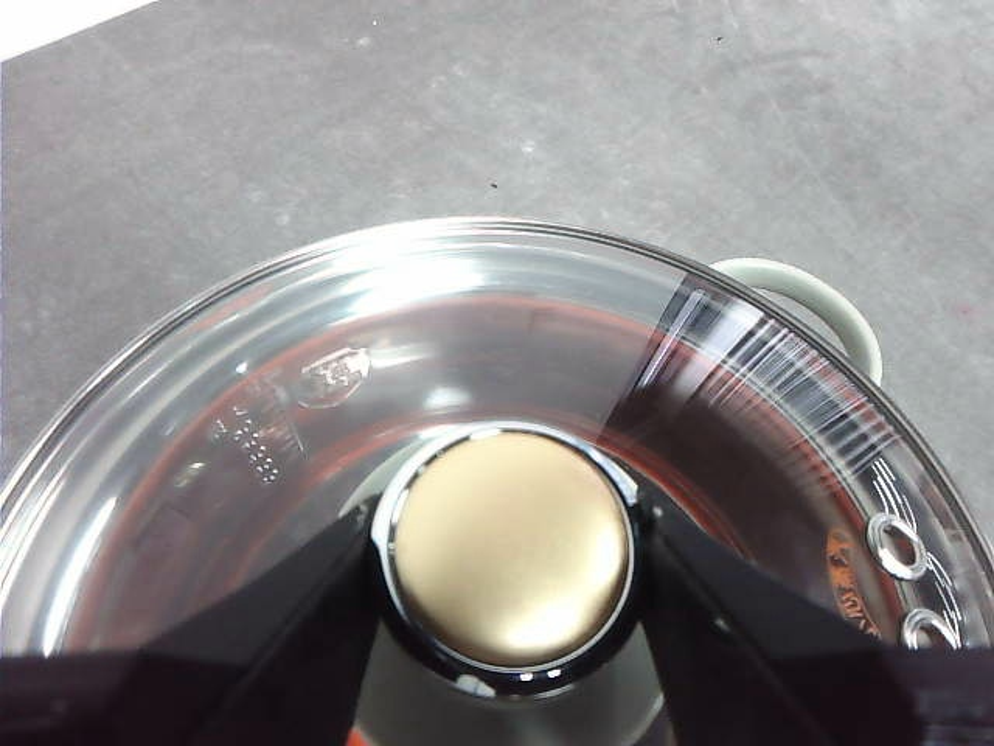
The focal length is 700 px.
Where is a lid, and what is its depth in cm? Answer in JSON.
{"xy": [277, 403], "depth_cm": 21.0}
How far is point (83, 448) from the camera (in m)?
0.184
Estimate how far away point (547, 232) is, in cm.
23.3
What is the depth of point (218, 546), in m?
0.202
